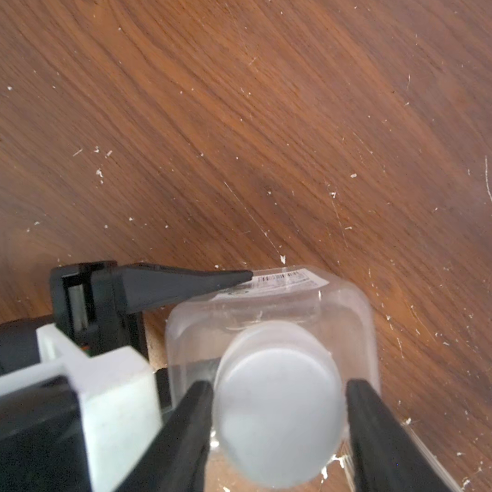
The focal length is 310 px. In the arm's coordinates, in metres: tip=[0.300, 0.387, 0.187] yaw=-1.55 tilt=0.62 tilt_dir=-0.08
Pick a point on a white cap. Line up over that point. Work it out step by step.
White cap: at (279, 420)
Spot straight below the gripper: (269, 397)
Gap right in the image: about 0.002 m
Gap up in the image: about -0.003 m
Image right, in the arm's axes = (cos(yaw), sin(yaw)) = (cos(-1.55), sin(-1.55)) = (0.021, -1.000)
Image up, in the arm's axes = (-sin(yaw), cos(yaw)) = (1.000, 0.021)
Move = gap right * image right + gap up * image up = 0.002 * (0.021, -1.000) + (-0.003) * (1.000, 0.021) = (-0.003, -0.002) m
Goal = tip + move = (0.300, 0.387) + (-0.003, -0.002) = (0.297, 0.385) m
Distance to move = sqrt((-0.003)^2 + (-0.002)^2) = 0.004 m
Already lined up (within 0.02 m)? 0.004 < 0.02, so yes
